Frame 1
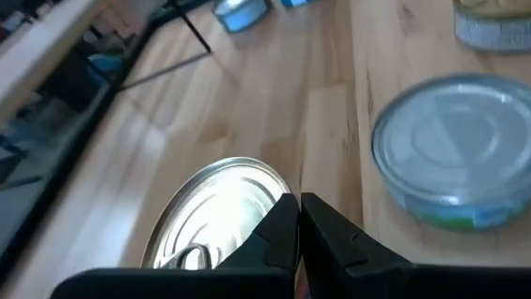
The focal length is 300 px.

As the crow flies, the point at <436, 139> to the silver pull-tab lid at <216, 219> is 0.165 metres.
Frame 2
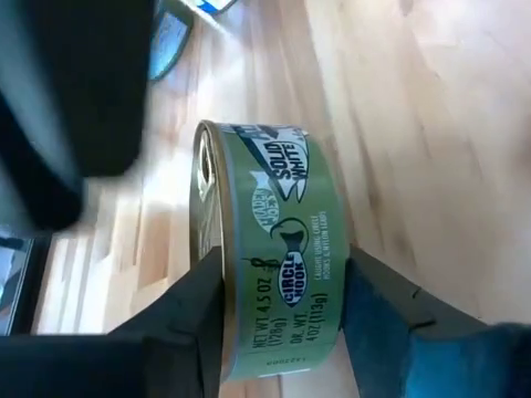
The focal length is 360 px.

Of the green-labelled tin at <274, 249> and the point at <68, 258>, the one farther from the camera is the point at <68, 258>.
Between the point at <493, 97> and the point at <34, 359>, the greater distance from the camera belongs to the point at <493, 97>.
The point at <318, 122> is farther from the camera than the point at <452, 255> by 0.055 metres.
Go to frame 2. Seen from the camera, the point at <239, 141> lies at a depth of 0.097 metres.
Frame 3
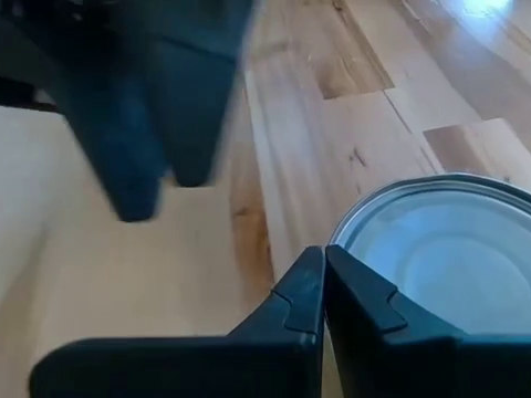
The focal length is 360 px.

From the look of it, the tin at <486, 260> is 0.128 metres from the camera.
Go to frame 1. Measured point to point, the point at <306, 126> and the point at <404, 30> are 0.126 metres apart.
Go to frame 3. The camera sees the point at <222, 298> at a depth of 0.144 metres.
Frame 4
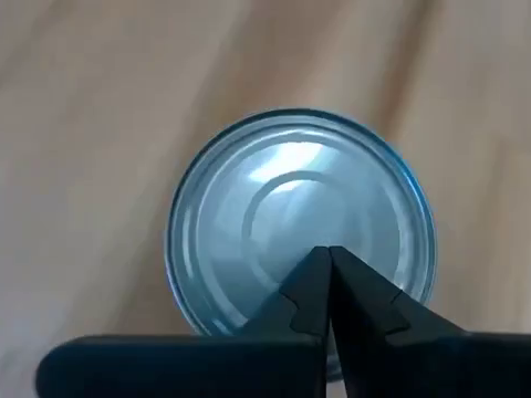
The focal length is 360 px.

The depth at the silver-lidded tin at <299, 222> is 0.122 metres.
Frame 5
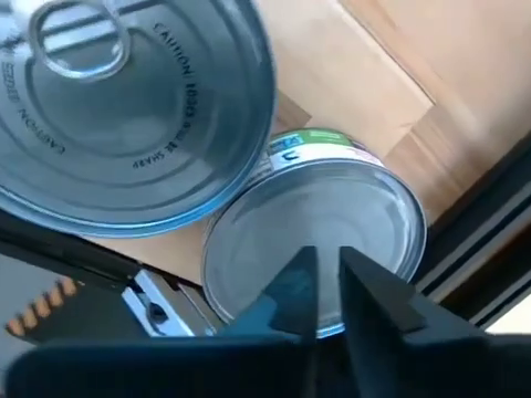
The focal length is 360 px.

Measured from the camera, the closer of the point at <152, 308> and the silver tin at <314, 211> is the silver tin at <314, 211>.
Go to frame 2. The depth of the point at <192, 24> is 0.301 metres.
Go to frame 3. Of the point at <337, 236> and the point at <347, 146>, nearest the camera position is the point at <337, 236>.
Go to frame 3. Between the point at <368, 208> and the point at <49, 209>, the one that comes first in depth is the point at <368, 208>.
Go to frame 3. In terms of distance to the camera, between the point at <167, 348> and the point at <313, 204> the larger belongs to the point at <313, 204>.
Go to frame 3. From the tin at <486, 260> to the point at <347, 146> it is 0.087 metres.
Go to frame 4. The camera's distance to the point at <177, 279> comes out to 0.113 metres.
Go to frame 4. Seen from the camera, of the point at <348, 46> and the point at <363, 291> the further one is the point at <348, 46>.
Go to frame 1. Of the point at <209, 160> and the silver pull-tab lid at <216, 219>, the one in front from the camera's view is the silver pull-tab lid at <216, 219>.
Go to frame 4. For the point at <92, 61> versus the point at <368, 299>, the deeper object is the point at <92, 61>.
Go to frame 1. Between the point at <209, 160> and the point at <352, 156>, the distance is 0.141 metres.
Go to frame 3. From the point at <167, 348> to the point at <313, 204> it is 0.135 metres.
